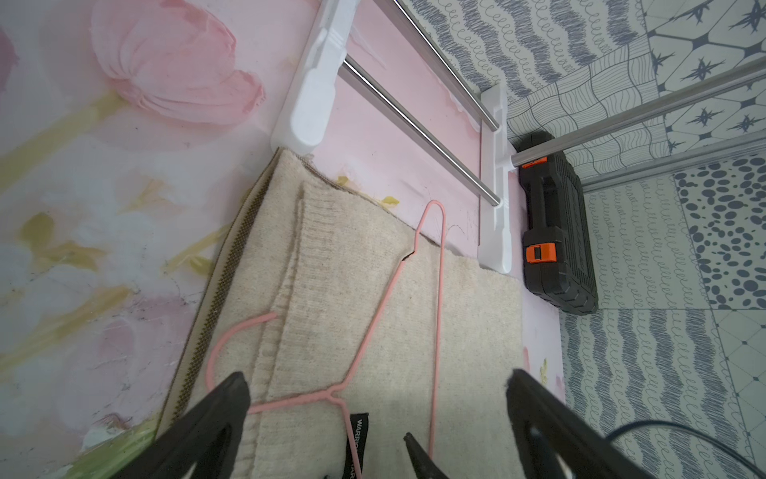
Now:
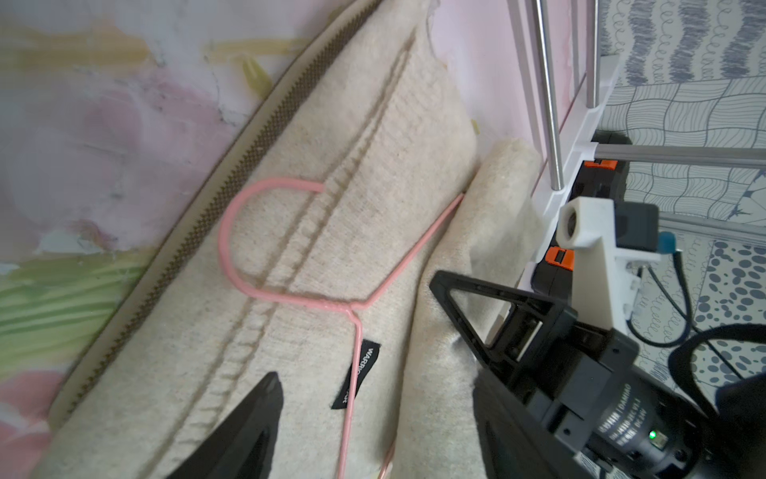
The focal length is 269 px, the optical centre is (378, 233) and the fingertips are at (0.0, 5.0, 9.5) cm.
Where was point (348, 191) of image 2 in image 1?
[290, 309]
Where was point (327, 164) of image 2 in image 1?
[267, 298]
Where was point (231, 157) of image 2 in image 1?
[198, 324]
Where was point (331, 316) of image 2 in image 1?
[312, 407]
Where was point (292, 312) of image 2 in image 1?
[275, 417]
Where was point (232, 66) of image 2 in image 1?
[183, 267]
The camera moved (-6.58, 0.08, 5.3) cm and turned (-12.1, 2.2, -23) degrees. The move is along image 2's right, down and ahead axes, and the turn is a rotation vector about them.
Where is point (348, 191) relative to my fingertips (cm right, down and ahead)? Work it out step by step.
Same point in image 1: (290, 309)
Lens distortion: small
Corrected for the turn = (290, 309) rotated by (12.1, -2.2, 23) degrees = (269, 211)
Shift in x = 269 − 348 = -79 px
Pixels from centre = 269 − 378 = -109 px
Depth = (focal length × move right − pixels from centre × move ahead) ÷ shift = (269 × (-6.58) − (-109) × 5.3) ÷ (-79) = (-1770.02 − (-577.7)) ÷ (-79) = -1192.32 ÷ (-79) = 15.1 cm
Right of the camera ≈ -1.7 cm
Down from the camera ≈ -2.2 cm
Offset = (right, down, depth) − fingertips = (-1.7, -2.2, 15.1) − (0.0, 5.0, 9.5) = (-1.7, -7.2, 5.6) cm
Between the fingers? no
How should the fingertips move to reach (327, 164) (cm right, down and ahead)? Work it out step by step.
Same point in image 1: (267, 298)
Lens distortion: small
Corrected for the turn = (267, 298) rotated by (12.1, -2.2, 23) degrees = (251, 192)
Shift in x = 251 − 327 = -76 px
Pixels from centre = 251 − 378 = -127 px
Depth = (focal length × move right − pixels from centre × move ahead) ÷ shift = (269 × (-6.58) − (-127) × 5.3) ÷ (-76) = (-1770.02 − (-673.1)) ÷ (-76) = -1096.92 ÷ (-76) = 14.4 cm
Right of the camera ≈ -2.8 cm
Down from the camera ≈ -3.5 cm
Offset = (right, down, depth) − fingertips = (-2.8, -3.5, 14.4) − (0.0, 5.0, 9.5) = (-2.8, -8.5, 4.9) cm
Between the fingers? no
